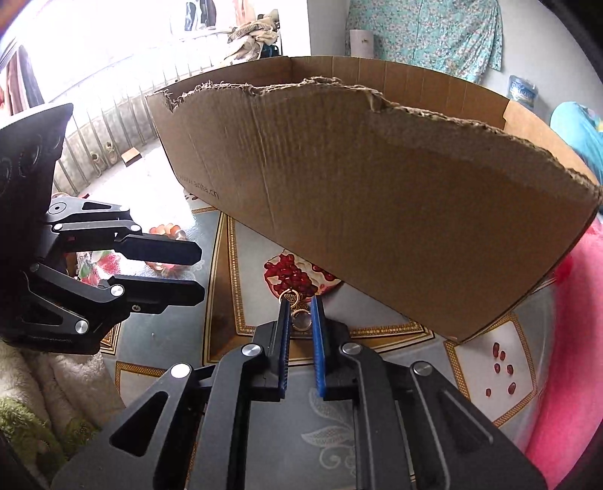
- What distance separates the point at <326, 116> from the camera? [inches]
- Roughly 2.8 inches
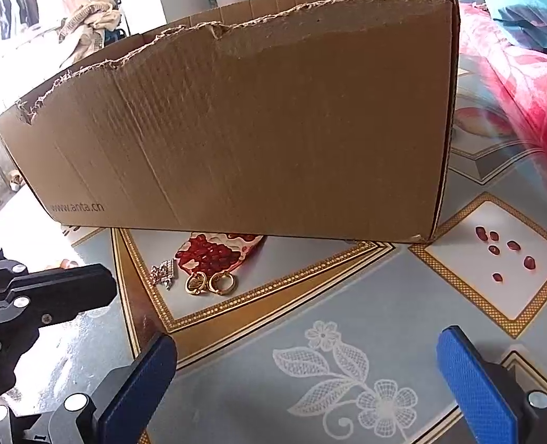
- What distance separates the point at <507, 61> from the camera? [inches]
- Roughly 12.4 inches
